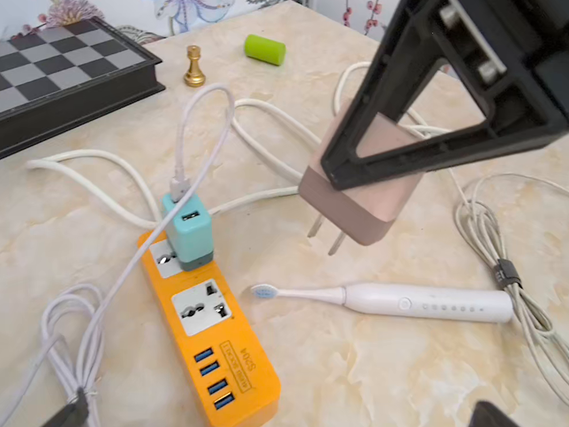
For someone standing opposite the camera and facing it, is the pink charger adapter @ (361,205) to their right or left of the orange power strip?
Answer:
Left
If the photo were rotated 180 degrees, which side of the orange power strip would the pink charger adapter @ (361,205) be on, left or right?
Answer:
Left
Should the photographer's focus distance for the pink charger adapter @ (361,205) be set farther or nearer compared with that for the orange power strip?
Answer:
Nearer
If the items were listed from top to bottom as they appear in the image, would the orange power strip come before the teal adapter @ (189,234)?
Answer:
No
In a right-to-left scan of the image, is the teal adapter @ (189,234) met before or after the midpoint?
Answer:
After
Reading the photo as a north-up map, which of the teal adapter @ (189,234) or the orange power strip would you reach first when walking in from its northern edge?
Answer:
The teal adapter
